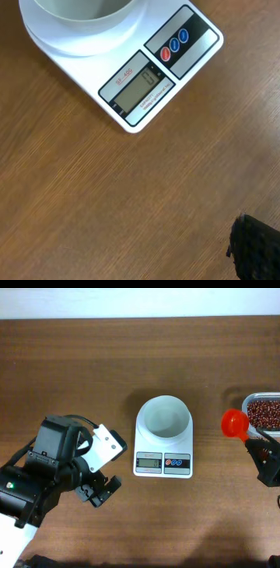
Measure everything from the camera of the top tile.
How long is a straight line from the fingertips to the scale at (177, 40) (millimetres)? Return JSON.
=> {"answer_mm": 253}
